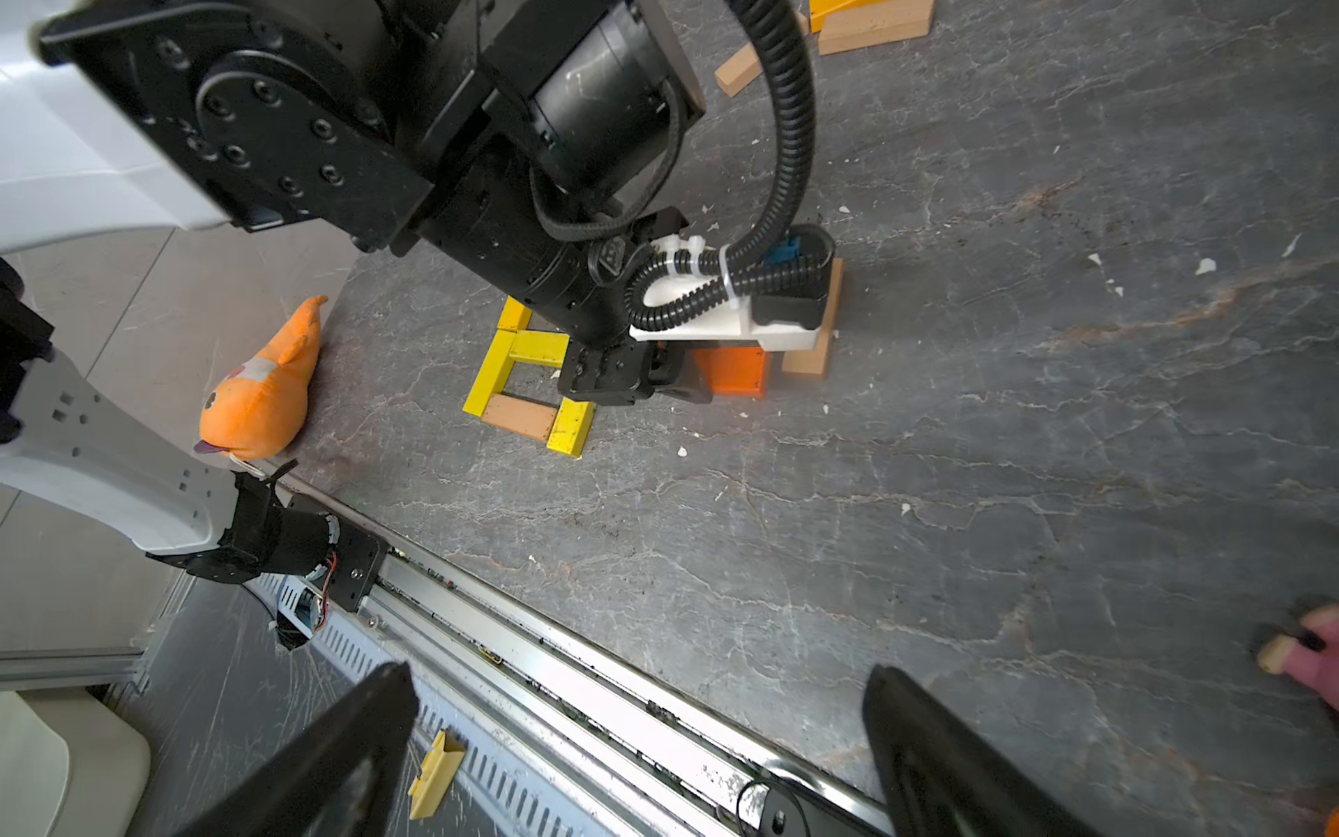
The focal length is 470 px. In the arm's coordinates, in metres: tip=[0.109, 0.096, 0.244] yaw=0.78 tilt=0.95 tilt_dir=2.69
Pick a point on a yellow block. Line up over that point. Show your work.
Yellow block: at (495, 370)
Spot straight below the gripper: (808, 654)
Offset right in the picture ≈ -0.277 m
Offset up in the picture ≈ 0.243 m
Picture right, in the arm's axes = (cos(yaw), sin(yaw)) = (cos(0.78), sin(0.78)) = (0.711, 0.703)
Picture up, in the arm's axes = (-sin(yaw), cos(yaw)) = (-0.703, 0.711)
Move = offset right * picture right + offset up * picture up = -0.277 * (0.711, 0.703) + 0.243 * (-0.703, 0.711) = (-0.368, -0.022) m
Goal = tip + move = (0.109, 0.096) + (-0.368, -0.022) = (-0.259, 0.074) m
Length of the move = sqrt((-0.368)^2 + (-0.022)^2) = 0.369 m
Already lined up (within 0.02 m)? 0.369 >= 0.02, so no
